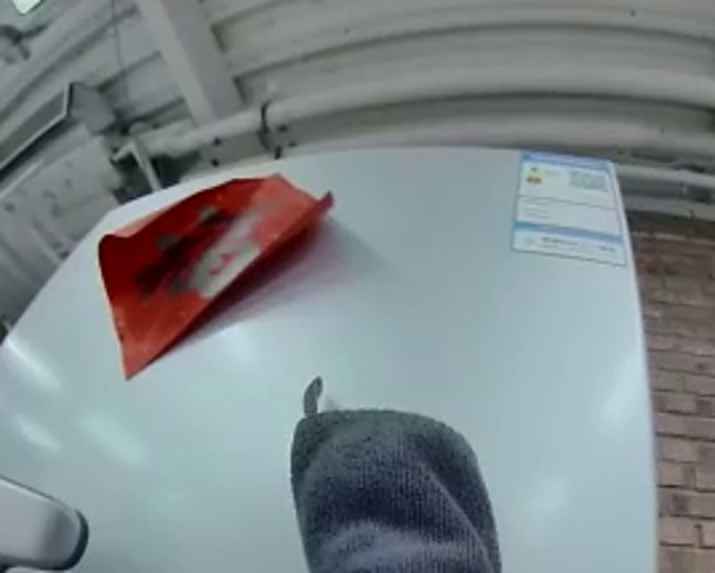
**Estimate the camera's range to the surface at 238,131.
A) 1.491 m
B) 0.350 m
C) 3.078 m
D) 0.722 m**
A) 1.491 m

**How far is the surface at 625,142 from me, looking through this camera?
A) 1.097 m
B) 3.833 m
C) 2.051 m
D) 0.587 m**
A) 1.097 m

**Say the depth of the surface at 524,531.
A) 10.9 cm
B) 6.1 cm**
A) 10.9 cm

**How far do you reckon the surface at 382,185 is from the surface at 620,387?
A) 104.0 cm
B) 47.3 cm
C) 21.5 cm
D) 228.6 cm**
C) 21.5 cm

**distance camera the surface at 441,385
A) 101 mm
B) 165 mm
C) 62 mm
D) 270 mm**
B) 165 mm

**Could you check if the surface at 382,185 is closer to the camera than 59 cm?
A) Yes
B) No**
A) Yes

